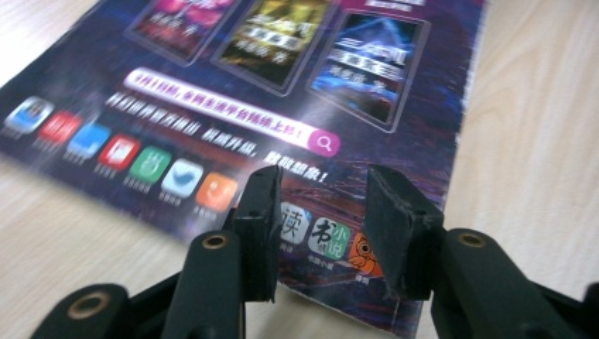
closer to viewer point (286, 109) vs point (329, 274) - Point (329, 274).
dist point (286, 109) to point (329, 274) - 0.072m.
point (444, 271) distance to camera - 0.066m.
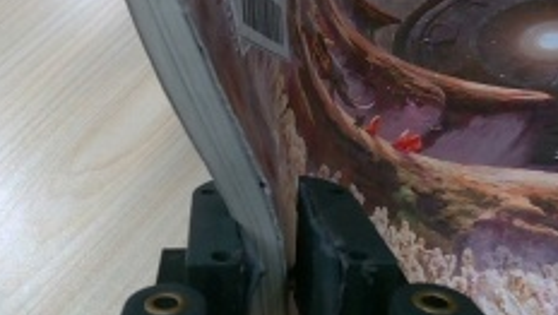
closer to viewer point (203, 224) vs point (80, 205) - Point (203, 224).
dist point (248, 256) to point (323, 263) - 0.012m.
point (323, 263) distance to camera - 0.080m.
